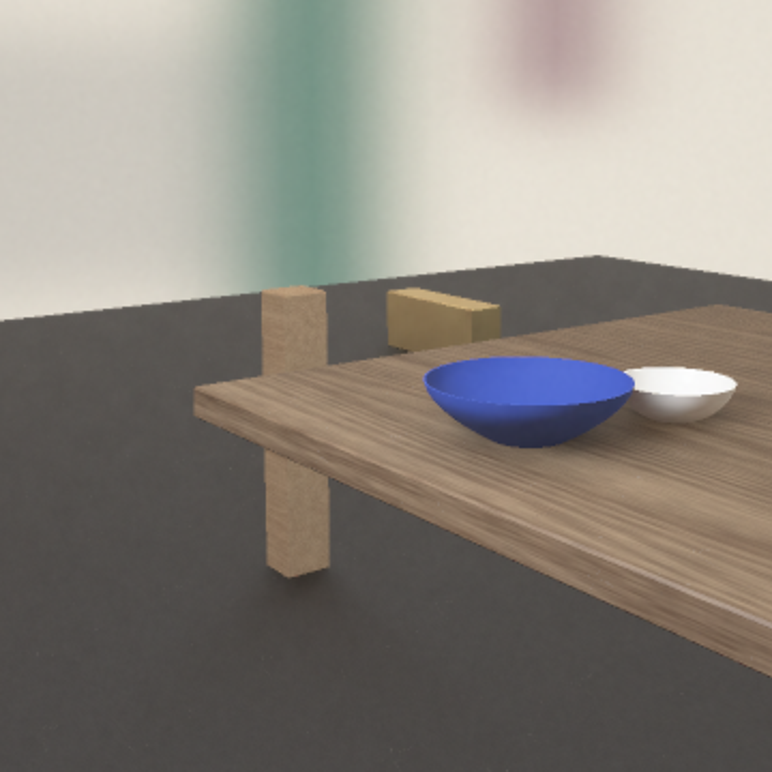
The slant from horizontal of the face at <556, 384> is 45 deg.
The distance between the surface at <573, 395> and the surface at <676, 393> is 11.0 cm.
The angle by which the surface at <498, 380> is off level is 47 deg.
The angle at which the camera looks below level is 14 deg.
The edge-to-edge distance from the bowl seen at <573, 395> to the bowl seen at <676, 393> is 1.5 cm.
